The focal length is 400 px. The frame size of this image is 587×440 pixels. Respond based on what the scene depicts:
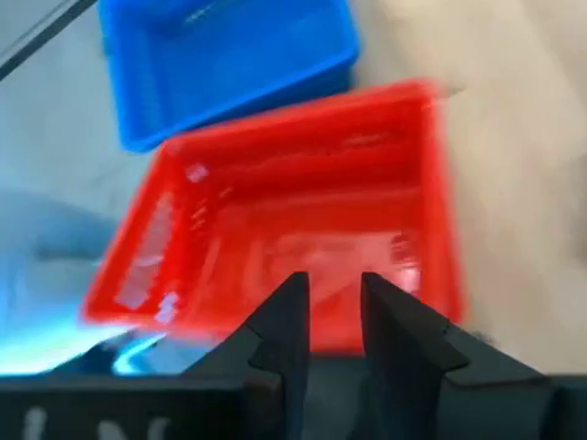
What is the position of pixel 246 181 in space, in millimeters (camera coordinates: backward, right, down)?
(-238, -28, -23)

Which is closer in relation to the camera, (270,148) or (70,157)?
(270,148)

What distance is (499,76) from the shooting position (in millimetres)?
361

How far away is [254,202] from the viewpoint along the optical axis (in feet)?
0.80

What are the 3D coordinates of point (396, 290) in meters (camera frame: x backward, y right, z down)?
(-0.089, 0.023, 0.016)

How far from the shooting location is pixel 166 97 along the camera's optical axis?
0.948ft

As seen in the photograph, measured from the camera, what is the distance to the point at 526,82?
1.153 feet

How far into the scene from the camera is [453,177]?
0.37 m

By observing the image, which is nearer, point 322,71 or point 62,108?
point 322,71

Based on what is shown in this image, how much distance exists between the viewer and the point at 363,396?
0.24 m

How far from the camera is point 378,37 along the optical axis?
1.341ft

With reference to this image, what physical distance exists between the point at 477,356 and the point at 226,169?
193 mm

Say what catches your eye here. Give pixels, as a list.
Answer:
- red basket (278, 220)

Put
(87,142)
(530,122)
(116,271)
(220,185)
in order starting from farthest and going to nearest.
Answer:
(87,142) → (530,122) → (220,185) → (116,271)

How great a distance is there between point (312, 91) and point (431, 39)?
237 millimetres

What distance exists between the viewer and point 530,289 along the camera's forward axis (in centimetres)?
34.6

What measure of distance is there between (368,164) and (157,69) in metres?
0.18
